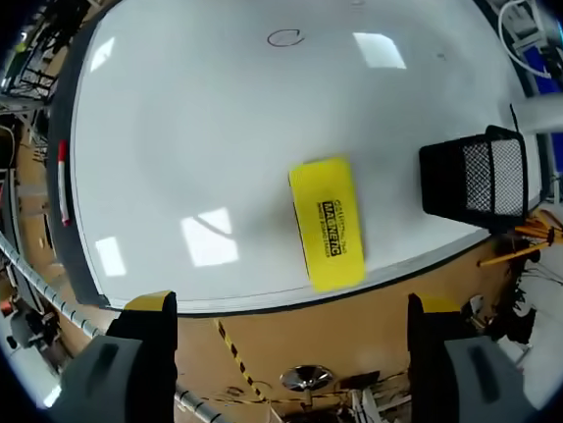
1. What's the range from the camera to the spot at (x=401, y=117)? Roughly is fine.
17 cm.
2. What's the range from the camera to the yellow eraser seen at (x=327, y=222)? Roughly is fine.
16 cm.
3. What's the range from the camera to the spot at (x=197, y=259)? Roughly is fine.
20 cm.
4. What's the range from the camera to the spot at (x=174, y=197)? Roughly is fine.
19 cm.
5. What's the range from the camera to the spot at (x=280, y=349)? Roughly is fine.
22 cm.
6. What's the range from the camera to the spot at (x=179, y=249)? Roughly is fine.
20 cm.
